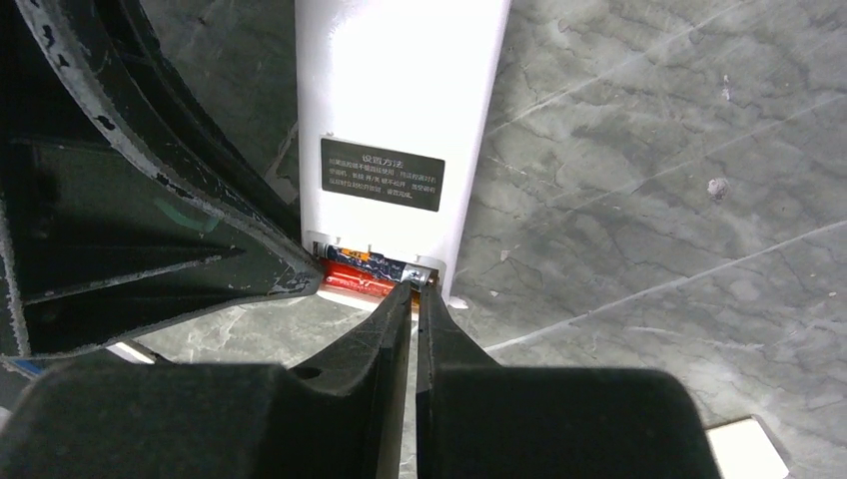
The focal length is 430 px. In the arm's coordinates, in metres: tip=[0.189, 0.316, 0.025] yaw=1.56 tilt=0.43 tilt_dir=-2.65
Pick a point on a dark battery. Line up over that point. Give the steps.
Dark battery: at (384, 268)
Spot straight below the gripper: (425, 266)
Error right in the image ≈ -0.011 m
Error up in the image ≈ 0.008 m
Image right, in the arm's axes = (cos(yaw), sin(yaw)) = (cos(1.56), sin(1.56)) = (0.011, 1.000)
Image up, in the arm's axes = (-sin(yaw), cos(yaw)) = (-1.000, 0.011)
Move = error right × image right + error up × image up = -0.011 × (0.011, 1.000) + 0.008 × (-1.000, 0.011) = (-0.008, -0.011) m
Goal = tip + move = (0.189, 0.316) + (-0.008, -0.011) = (0.181, 0.305) m
Length of the move = √((-0.008)² + (-0.011)²) = 0.014 m
Already lined up (within 0.02 m)? 0.014 < 0.02, so yes
